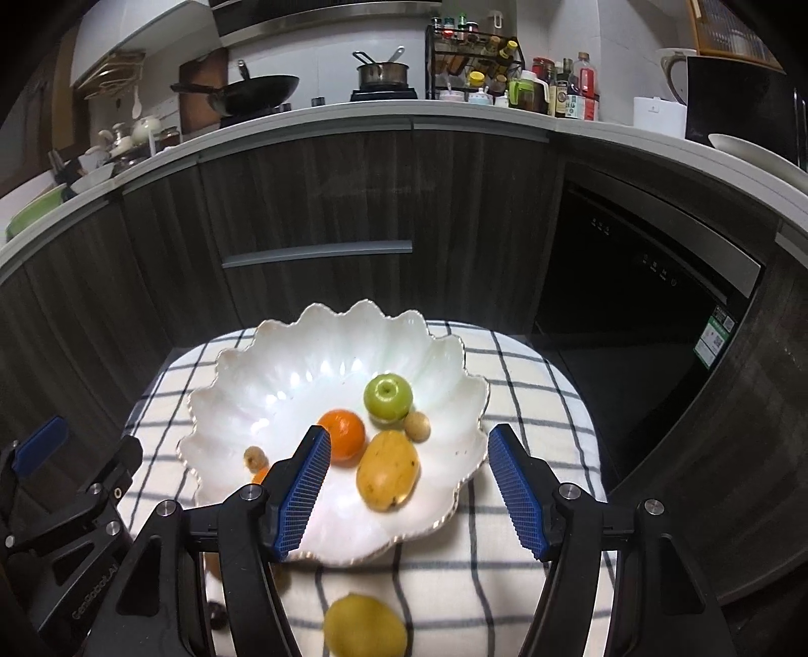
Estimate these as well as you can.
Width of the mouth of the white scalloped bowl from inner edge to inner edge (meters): 0.27
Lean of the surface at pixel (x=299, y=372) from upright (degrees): 50
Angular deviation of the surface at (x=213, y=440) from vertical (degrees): 33
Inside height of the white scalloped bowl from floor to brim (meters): 0.06
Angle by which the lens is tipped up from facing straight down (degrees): 52
